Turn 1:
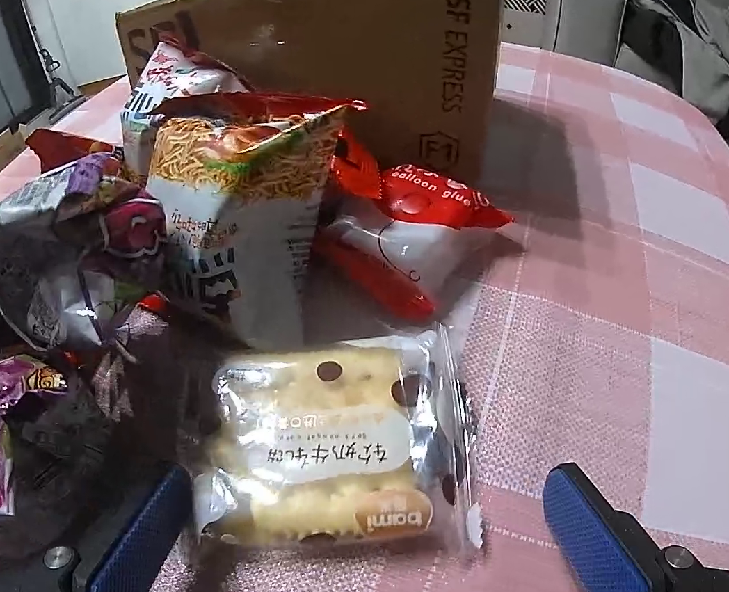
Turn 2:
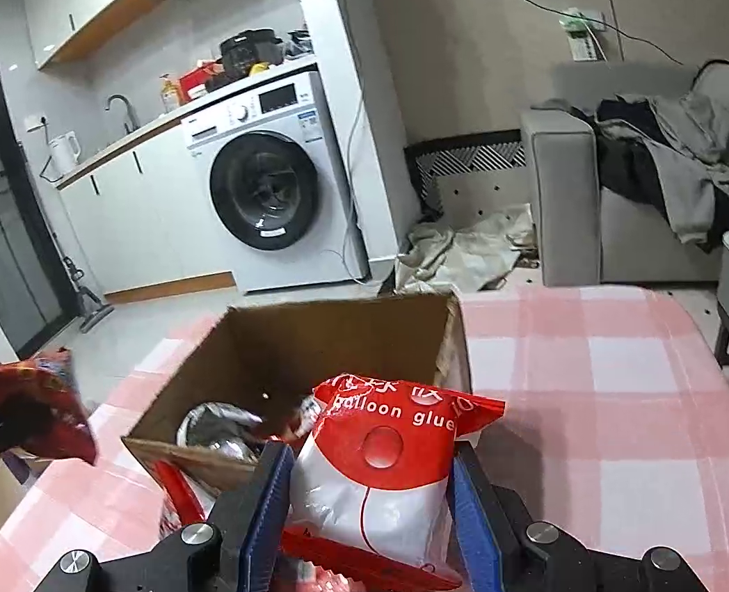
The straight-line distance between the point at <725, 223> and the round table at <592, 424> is 52 inches.
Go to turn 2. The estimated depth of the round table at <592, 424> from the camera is 13 inches.
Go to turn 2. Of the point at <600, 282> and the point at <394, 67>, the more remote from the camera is the point at <394, 67>.
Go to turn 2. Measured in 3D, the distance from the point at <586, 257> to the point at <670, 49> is 54 inches.
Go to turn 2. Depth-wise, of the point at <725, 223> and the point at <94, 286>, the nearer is the point at <725, 223>.
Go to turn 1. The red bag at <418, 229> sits 7 inches from the camera.
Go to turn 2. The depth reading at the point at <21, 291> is 86 inches.
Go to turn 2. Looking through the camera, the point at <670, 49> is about 58 inches away.
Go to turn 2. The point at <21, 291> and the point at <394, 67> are 106 inches apart.
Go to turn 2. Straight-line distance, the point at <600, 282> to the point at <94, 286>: 124 inches.
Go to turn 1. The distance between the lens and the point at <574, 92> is 14 inches.
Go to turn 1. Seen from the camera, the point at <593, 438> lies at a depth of 6 inches.
